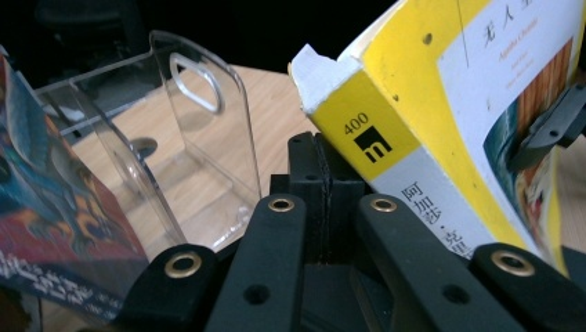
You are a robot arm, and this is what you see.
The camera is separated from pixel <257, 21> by 1.20 m.
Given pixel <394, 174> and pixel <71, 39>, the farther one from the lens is pixel <71, 39>.
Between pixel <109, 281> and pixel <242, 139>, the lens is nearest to pixel <109, 281>.
